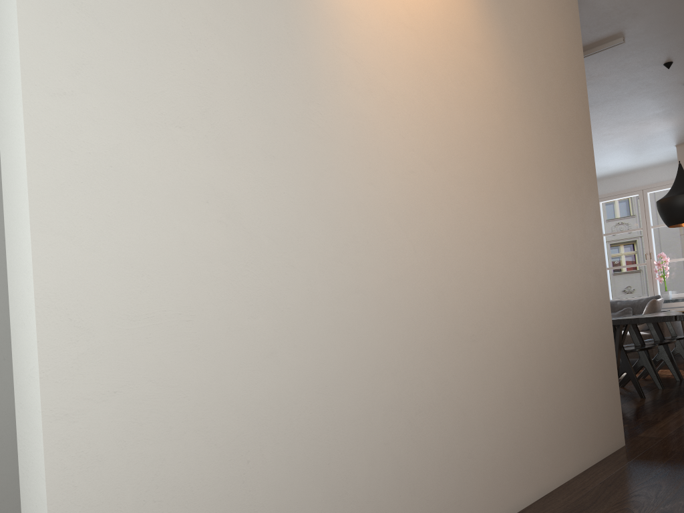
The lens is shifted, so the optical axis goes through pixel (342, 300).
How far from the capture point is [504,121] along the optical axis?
261 cm

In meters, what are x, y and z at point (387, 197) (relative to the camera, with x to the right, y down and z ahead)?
(0.15, -0.34, 1.93)

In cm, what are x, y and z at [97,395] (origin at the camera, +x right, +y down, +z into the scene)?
(-48, 19, 117)

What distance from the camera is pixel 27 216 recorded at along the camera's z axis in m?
1.11

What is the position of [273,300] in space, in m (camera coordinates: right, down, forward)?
(-0.18, 0.00, 1.53)

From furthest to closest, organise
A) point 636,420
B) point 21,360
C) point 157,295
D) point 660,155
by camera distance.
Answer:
point 660,155 > point 636,420 > point 157,295 > point 21,360

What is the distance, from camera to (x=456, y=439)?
6.86 feet

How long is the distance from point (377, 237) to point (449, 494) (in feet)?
3.00

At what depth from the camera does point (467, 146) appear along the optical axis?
2349 millimetres

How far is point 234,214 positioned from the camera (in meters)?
1.46

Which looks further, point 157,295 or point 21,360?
point 157,295

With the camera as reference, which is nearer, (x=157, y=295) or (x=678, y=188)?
(x=157, y=295)

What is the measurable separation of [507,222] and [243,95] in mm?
1412

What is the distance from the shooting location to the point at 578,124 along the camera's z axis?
10.8ft

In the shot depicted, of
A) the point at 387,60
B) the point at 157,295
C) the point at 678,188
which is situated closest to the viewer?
the point at 157,295

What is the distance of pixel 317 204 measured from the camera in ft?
5.53

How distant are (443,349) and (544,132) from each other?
1.45m

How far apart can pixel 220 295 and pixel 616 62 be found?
4736 millimetres

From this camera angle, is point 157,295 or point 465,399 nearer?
point 157,295

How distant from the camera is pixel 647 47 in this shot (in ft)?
15.2

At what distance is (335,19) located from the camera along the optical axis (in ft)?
5.98

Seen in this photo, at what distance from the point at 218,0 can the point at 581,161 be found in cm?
241

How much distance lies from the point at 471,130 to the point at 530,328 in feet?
2.92
